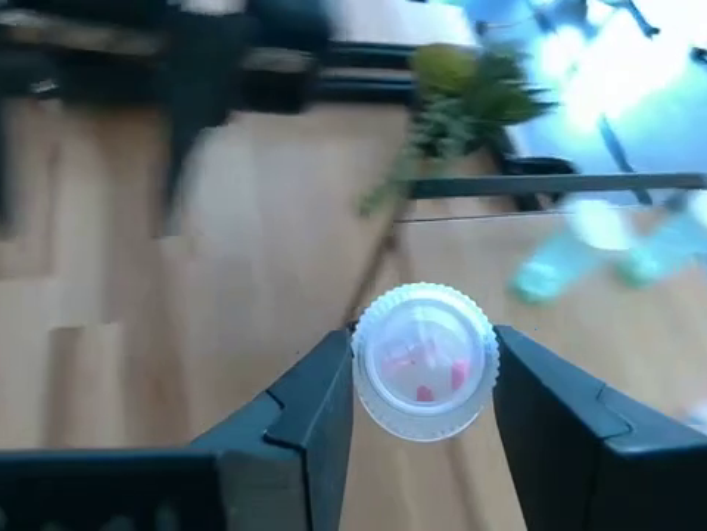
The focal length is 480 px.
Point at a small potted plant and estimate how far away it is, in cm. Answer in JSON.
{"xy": [476, 96], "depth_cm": 42.6}
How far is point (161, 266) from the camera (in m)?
0.36
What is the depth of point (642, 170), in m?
1.96
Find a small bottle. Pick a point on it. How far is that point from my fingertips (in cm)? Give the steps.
Where the fingertips would meet: pixel (426, 347), depth ≈ 10.9 cm
Small bottle: pixel (594, 238), depth ≈ 20.3 cm
Ahead = object depth - fingertip depth = 20.3 - 10.9 = 9.4 cm
Right of the fingertips ≈ 8.1 cm
Down from the fingertips ≈ -3.0 cm
Straight-line distance = √(ahead² + right² + down²) = √(9.4² + 8.1² + (-3.0)²) = 12.8 cm
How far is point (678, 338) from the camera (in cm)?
26.8
